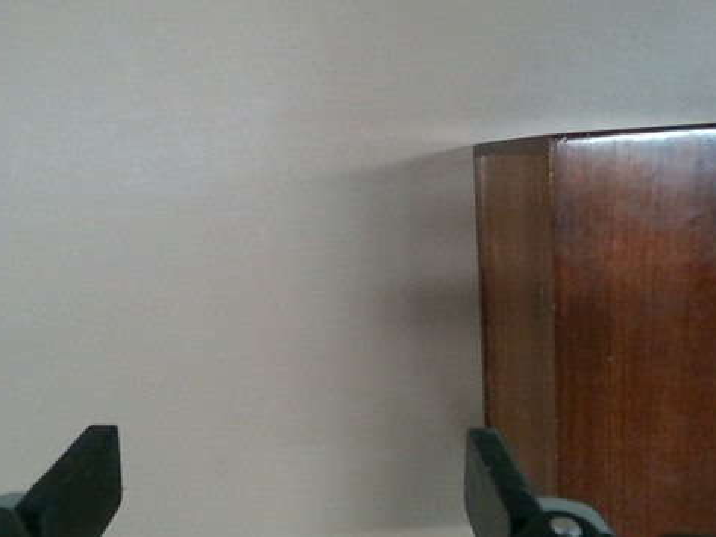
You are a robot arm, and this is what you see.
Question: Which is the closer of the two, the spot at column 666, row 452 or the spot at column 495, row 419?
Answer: The spot at column 666, row 452

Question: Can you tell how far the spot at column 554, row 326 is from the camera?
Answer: 40.3 centimeters

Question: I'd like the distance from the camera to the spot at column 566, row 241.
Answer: 39.3 centimeters

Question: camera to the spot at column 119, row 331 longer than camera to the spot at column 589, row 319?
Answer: Yes

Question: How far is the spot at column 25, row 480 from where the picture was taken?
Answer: 63.7 centimeters

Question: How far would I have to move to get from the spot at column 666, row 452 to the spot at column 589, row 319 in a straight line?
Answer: 11.1 centimeters

